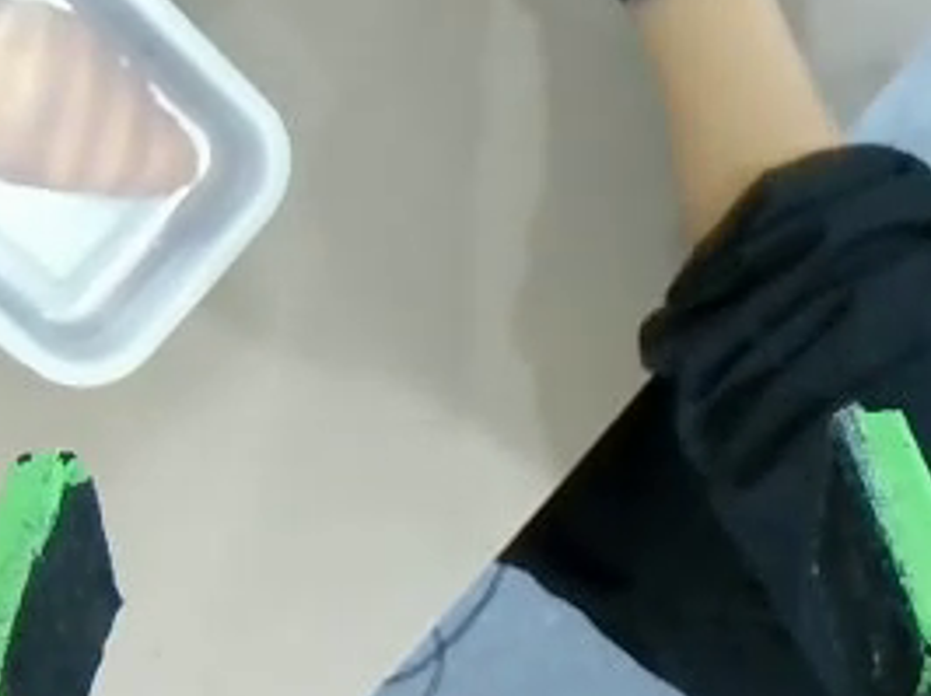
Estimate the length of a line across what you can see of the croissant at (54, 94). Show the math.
True size: about 6.6 cm
Edges: (26, 183), (80, 16)
Apparent size = sqrt((80 - 26)^2 + (183 - 16)^2) = 176 px
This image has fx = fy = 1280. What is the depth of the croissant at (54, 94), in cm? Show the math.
Depth = focal length * true size / apparent size = 1280 * 6.6 / 176 = 48.0 cm
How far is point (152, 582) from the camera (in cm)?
52.4
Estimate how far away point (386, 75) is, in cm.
55.9
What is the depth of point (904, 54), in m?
0.687
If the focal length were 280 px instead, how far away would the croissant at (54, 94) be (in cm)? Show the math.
Depth = focal length * true size / apparent size = 280 * 6.6 / 176 = 10.5 cm
